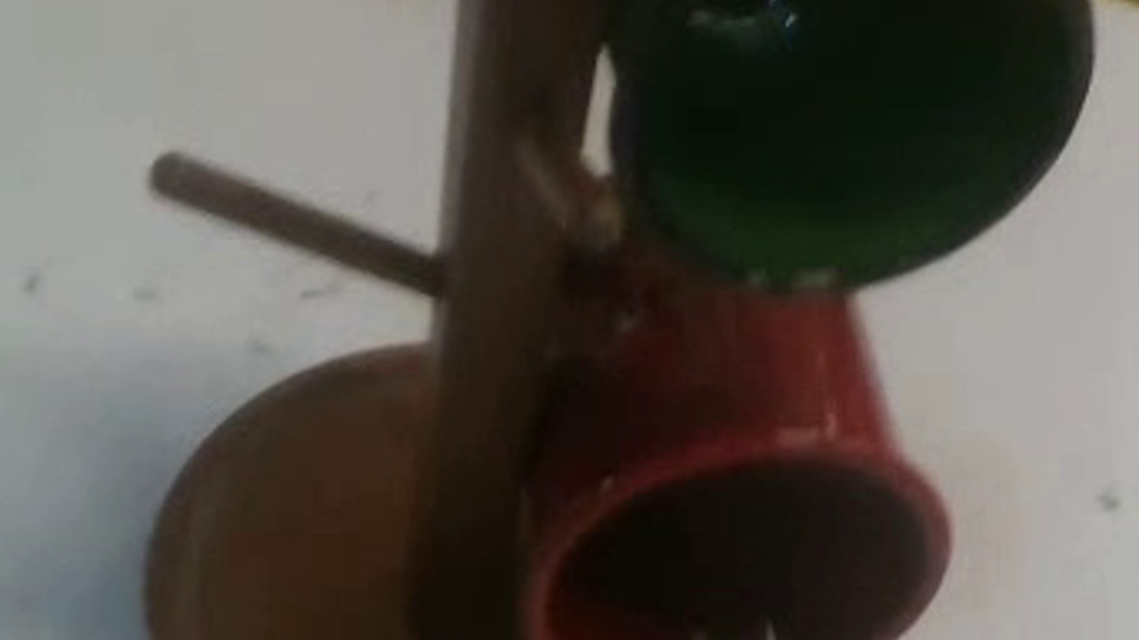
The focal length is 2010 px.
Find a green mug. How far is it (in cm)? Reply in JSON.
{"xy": [850, 38], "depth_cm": 41.6}
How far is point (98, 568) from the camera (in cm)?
51.8
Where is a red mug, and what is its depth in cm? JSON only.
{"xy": [694, 401], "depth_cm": 42.5}
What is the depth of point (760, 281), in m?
0.377
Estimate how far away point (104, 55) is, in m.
0.628
